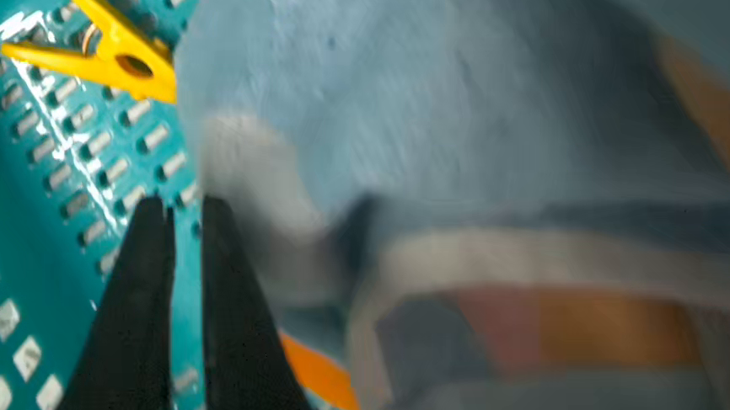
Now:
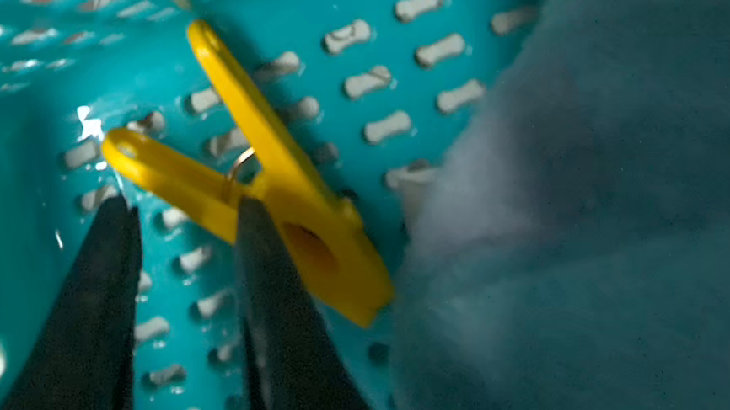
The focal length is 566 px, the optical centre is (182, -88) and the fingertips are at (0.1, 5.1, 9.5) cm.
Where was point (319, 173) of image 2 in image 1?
[142, 31]
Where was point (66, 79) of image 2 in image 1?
out of view
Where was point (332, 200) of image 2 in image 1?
[148, 40]
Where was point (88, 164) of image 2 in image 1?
out of view
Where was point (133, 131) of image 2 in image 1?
[26, 49]
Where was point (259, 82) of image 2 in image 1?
out of view
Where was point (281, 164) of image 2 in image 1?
[113, 37]
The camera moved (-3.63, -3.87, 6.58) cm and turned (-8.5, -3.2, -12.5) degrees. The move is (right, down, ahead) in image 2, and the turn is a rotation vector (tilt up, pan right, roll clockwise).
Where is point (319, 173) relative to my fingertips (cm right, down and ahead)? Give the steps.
In image 1: (142, 31)
Lens distortion: small
With the camera's turn undone = (142, 31) rotated by (8.5, 3.2, 12.5) degrees = (159, -62)
Disparity in y = -62 - 173 = -235 px
Pixels from centre = -62 - (-88) = 26 px
Depth = (focal length * move down - pixels from centre * move ahead) / disparity = (566 * (-3.87) - 26 * 6.58) / (-235) = (-2190.42 - 171.08) / (-235) = -2361.5 / (-235) = 10.0 cm
Right of the camera: about 2.4 cm
Down from the camera: about 4.3 cm
Offset = (right, down, depth) - fingertips = (2.4, 4.3, 10.0) - (0.1, 5.1, 9.5) = (2.3, -0.8, 0.5) cm
Between the fingers? maybe
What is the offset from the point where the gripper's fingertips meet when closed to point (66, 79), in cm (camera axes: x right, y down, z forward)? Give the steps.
In image 1: out of view, so can't triangulate
Depth: about 11.9 cm
Right of the camera: about -2.4 cm
Down from the camera: about 3.3 cm
Offset = (right, down, depth) - fingertips = (-2.4, 3.3, 11.9) - (0.1, 5.1, 9.5) = (-2.5, -1.8, 2.4) cm
Between the fingers? no
